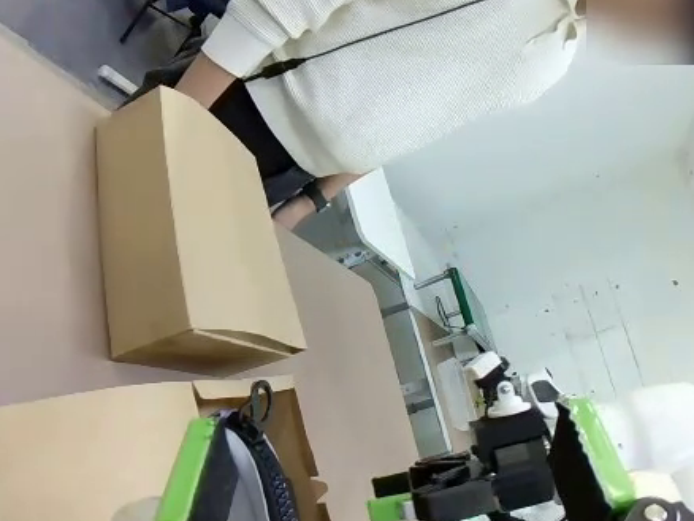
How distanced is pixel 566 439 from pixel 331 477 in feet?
2.25

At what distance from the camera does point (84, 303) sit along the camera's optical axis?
0.44 m

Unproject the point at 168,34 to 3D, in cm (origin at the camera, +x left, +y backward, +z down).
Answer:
(83.3, -245.5, -105.5)

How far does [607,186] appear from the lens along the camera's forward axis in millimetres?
3557

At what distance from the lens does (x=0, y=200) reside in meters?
0.38

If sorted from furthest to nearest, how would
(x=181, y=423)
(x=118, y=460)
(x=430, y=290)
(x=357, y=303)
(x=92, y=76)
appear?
(x=430, y=290), (x=92, y=76), (x=357, y=303), (x=181, y=423), (x=118, y=460)

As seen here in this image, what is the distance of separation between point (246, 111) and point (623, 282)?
3.13 meters

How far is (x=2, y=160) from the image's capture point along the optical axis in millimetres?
396

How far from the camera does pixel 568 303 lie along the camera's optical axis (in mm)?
3458

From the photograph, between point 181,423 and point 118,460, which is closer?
point 118,460

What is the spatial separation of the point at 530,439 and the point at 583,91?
2749 mm

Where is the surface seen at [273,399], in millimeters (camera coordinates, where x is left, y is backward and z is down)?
(74, -561, 139)

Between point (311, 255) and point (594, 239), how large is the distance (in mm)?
3015

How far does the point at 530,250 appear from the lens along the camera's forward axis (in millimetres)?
3642

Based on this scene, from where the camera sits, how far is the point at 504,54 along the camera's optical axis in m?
0.84

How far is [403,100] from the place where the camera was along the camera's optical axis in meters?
0.87

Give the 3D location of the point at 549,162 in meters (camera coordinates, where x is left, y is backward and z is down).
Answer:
(-1.220, -3.308, -0.601)

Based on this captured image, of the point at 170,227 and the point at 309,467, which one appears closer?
the point at 170,227

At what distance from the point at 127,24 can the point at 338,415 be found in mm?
1967

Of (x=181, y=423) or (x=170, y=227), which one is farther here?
(x=170, y=227)

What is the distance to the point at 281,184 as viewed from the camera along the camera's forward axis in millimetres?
983

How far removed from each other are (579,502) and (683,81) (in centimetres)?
338.7

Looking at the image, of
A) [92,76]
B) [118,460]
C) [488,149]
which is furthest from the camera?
[488,149]
